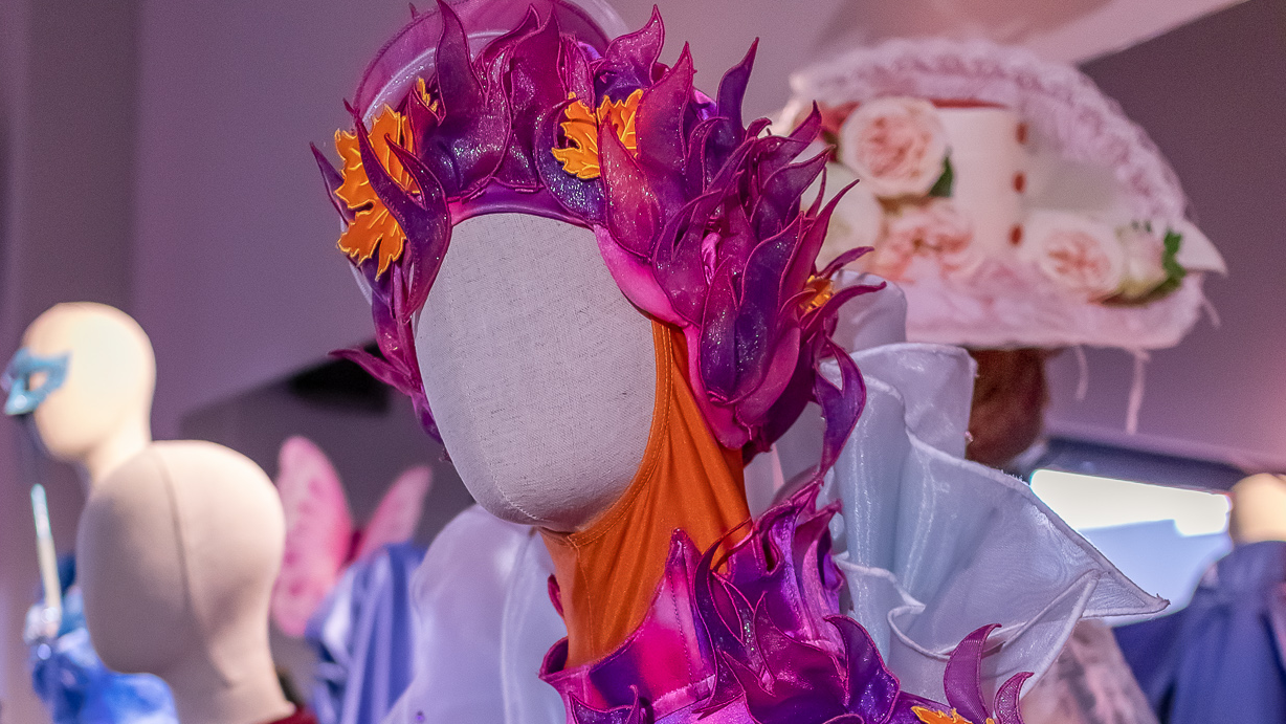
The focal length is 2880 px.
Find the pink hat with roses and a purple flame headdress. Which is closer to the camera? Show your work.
Pink hat with roses: pixel (1003, 197), depth: about 284.8 cm
Purple flame headdress: pixel (610, 178), depth: about 188.8 cm
Comparison: 188.8 < 284.8
Answer: purple flame headdress
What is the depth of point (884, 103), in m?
2.88
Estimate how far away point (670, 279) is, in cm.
190.4
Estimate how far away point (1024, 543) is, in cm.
192.0
